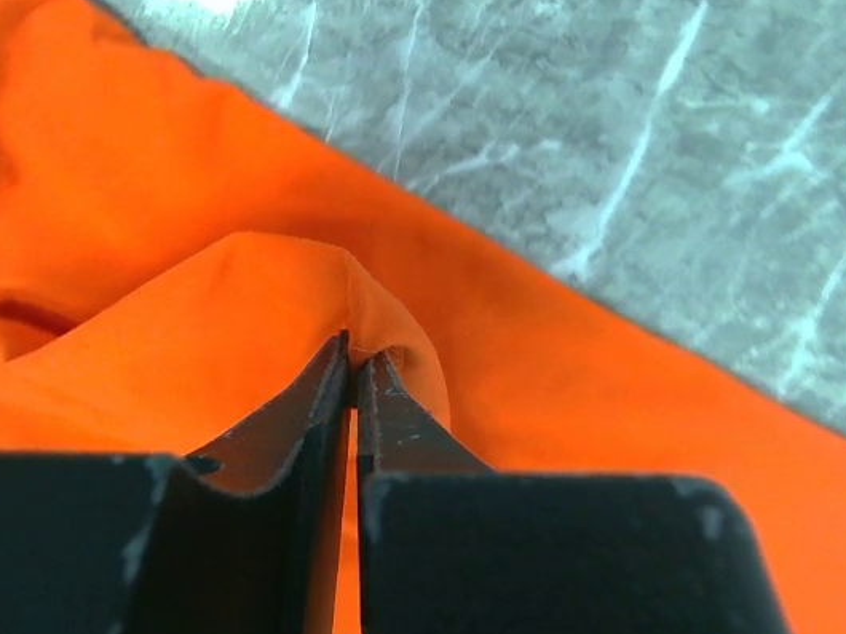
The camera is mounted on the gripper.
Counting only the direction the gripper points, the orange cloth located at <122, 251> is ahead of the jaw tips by 6 cm.
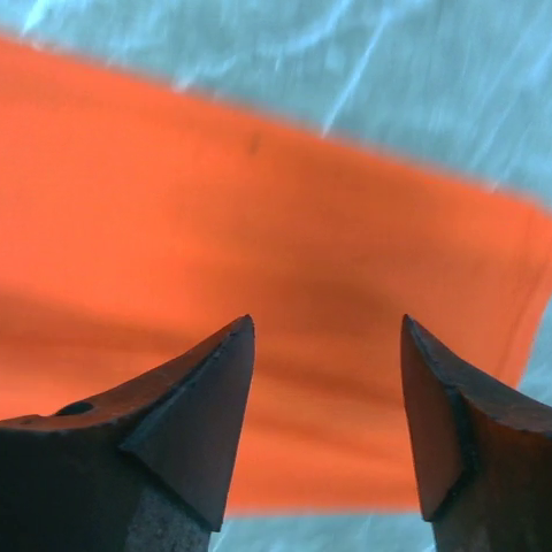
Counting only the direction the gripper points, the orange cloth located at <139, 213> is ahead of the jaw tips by 5 cm.
